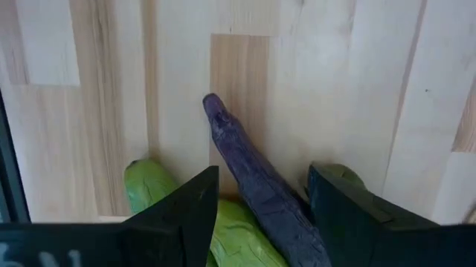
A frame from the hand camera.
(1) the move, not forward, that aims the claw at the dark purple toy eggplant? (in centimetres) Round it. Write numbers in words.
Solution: zero centimetres to the left, then three centimetres down
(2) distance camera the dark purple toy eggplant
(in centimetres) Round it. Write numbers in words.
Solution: fifteen centimetres
